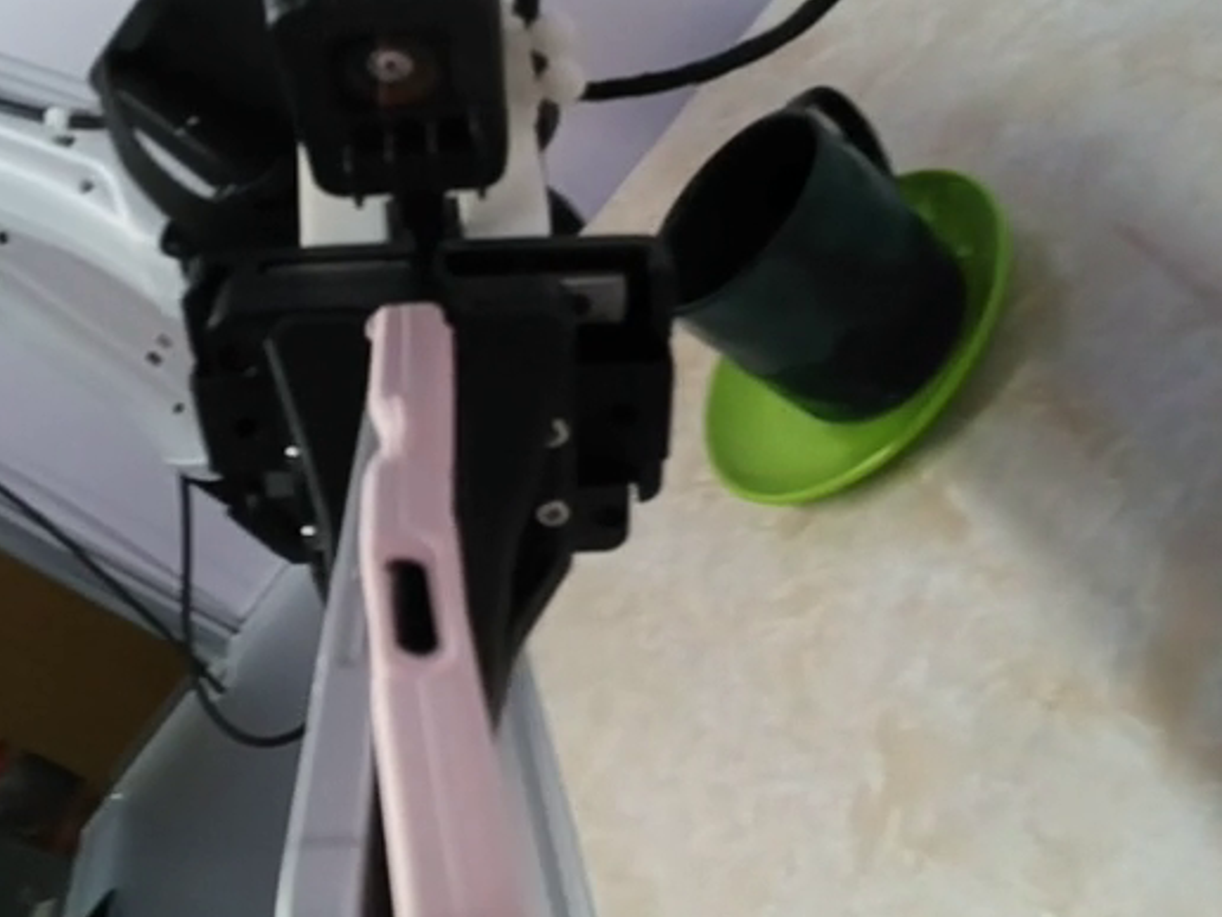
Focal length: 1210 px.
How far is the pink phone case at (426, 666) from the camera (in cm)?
13.3
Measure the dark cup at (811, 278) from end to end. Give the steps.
True size ≈ 11.6 cm
Edge pixels: (725, 148), (897, 406)
Apparent size = √((897 − 725)² + (406 − 148)²) = 310 px
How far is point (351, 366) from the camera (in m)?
0.218
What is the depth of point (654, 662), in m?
0.467
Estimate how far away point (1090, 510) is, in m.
0.325
